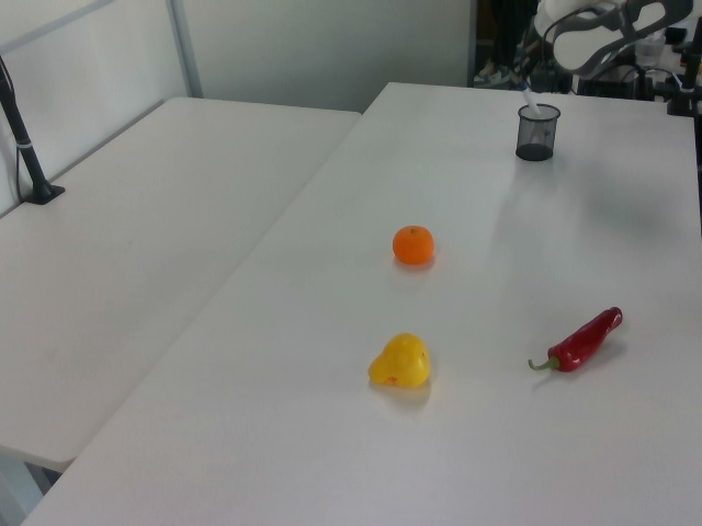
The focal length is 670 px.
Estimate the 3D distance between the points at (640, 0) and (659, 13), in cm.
3.7
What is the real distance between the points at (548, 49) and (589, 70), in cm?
18.3
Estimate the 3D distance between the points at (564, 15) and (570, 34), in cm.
11.7
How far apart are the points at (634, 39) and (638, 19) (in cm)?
3.5
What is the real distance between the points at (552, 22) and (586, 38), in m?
0.155
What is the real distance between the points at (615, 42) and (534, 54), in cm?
26.8
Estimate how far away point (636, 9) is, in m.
1.028
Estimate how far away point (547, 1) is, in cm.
124.0
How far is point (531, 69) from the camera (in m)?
1.386
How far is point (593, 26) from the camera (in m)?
1.093
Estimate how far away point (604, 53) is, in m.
1.106
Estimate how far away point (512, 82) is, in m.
1.449
